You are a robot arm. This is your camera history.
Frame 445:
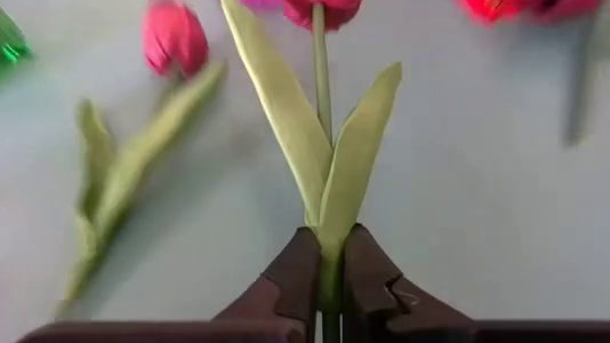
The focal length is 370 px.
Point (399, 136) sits 18.2 cm from the camera.
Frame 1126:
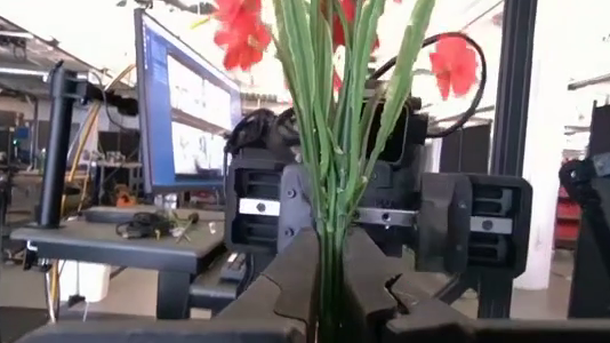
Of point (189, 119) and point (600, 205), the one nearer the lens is point (600, 205).
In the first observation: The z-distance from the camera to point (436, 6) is 23.9 cm.
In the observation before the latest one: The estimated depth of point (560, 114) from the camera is 18.8 cm.
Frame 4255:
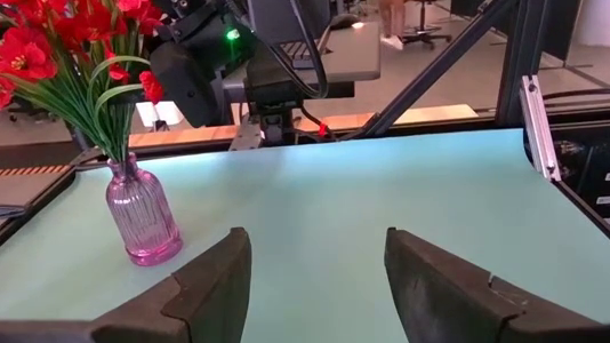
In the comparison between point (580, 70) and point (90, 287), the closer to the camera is point (90, 287).
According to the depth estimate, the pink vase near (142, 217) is 39.0 cm from the camera.
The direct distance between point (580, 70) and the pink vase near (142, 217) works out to 409.7 cm.
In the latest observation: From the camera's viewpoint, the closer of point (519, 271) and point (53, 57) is point (53, 57).
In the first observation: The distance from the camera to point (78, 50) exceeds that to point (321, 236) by 12.4 cm.
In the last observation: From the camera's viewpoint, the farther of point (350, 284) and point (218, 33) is point (350, 284).
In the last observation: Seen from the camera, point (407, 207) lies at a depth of 47.5 cm.
